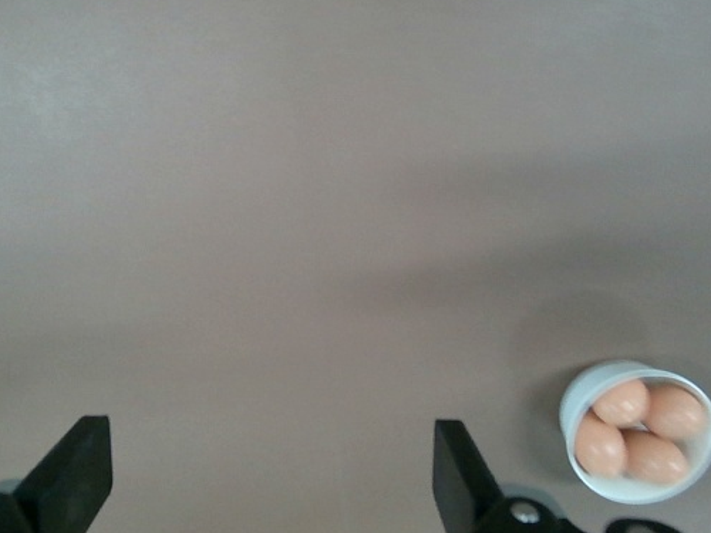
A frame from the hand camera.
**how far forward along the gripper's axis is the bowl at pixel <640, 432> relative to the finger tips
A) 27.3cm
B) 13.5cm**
A

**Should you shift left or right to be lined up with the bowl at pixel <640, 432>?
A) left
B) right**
B

